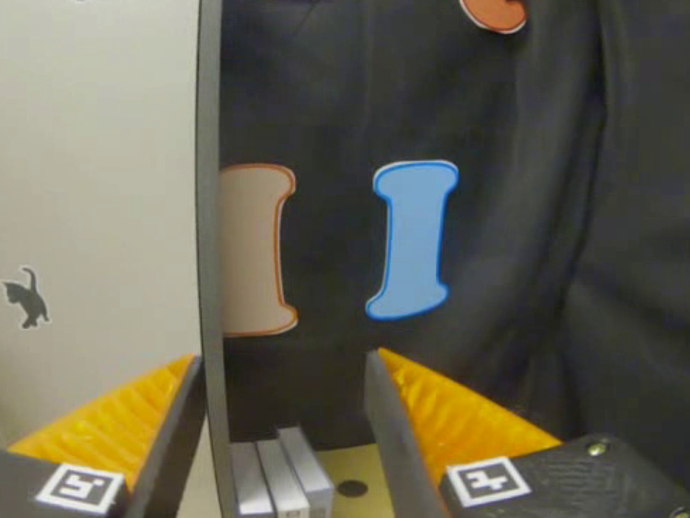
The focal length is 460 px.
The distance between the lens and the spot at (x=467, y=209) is 79 cm.
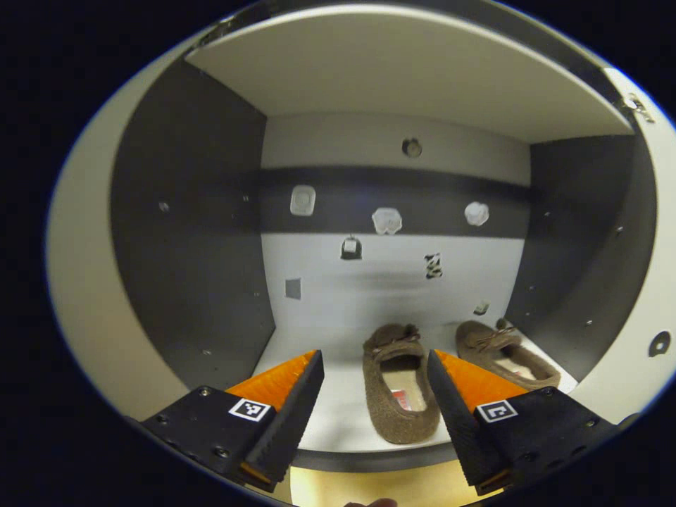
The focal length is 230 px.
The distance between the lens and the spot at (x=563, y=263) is 23 cm.
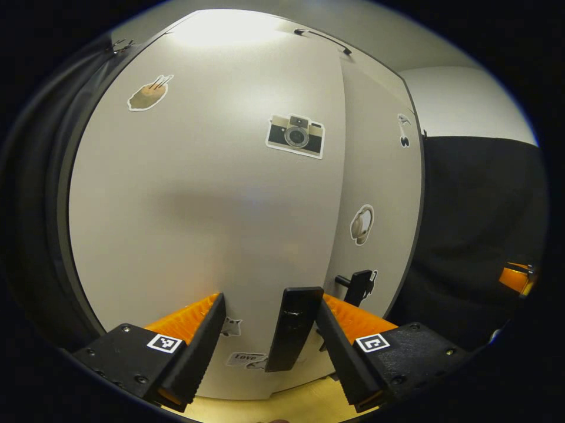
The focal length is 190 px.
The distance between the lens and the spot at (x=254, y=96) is 12 cm.
